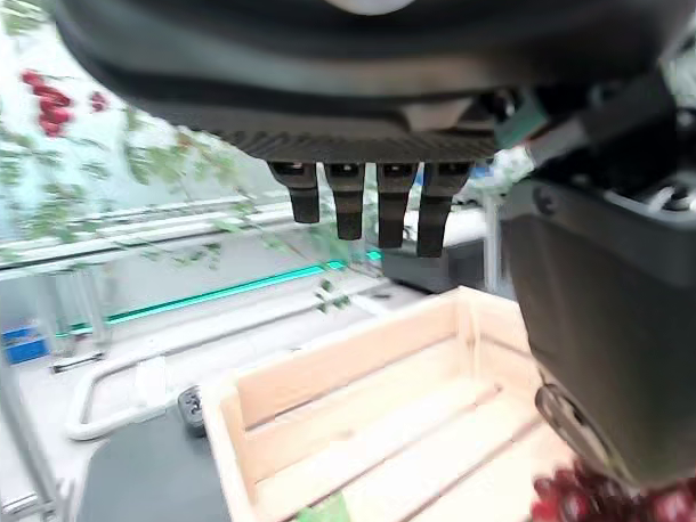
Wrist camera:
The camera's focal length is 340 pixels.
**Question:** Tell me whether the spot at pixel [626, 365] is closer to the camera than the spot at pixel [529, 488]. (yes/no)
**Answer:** Yes

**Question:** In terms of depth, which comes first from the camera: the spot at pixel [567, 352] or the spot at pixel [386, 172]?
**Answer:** spot at pixel [567, 352]

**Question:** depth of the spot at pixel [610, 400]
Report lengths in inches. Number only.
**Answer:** 3.1

